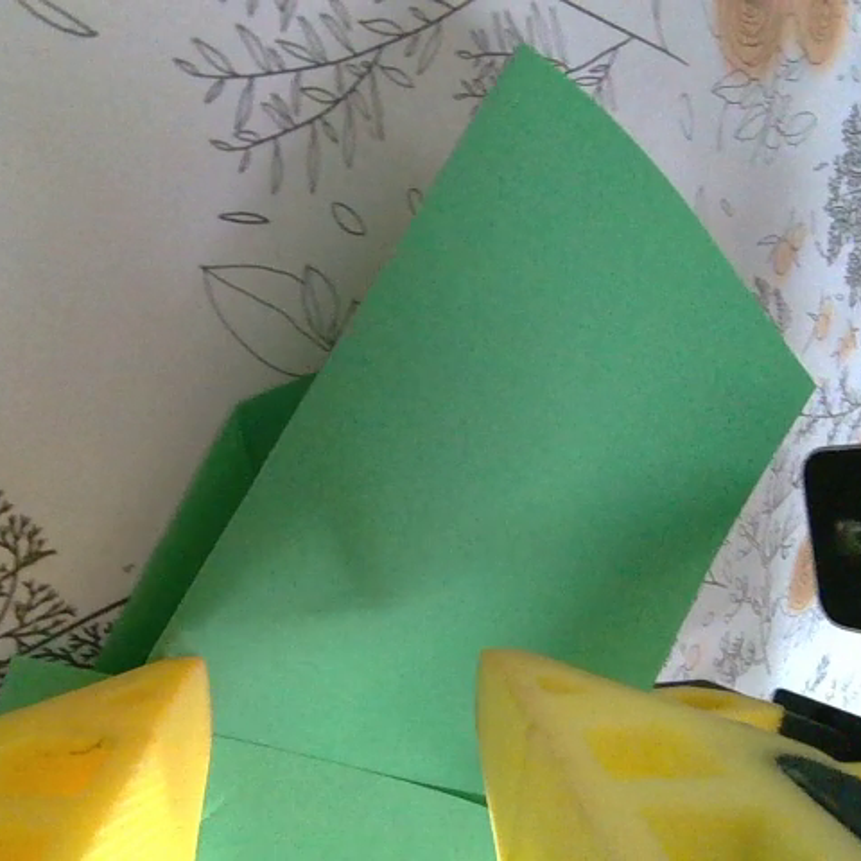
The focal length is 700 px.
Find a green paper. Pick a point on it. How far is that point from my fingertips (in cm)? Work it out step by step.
Where the fingertips would meet: at (344, 687), depth: about 9.4 cm
Green paper: at (533, 438), depth: about 11.4 cm
Ahead = object depth - fingertip depth = 11.4 - 9.4 = 2.0 cm
Right of the fingertips: about 3.1 cm
Down from the fingertips: about -3.3 cm
Straight-line distance = sqrt(ahead^2 + right^2 + down^2) = sqrt(2.0^2 + 3.1^2 + (-3.3)^2) = 4.9 cm
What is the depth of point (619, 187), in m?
0.109
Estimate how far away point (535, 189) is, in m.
0.103
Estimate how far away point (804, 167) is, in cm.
20.9
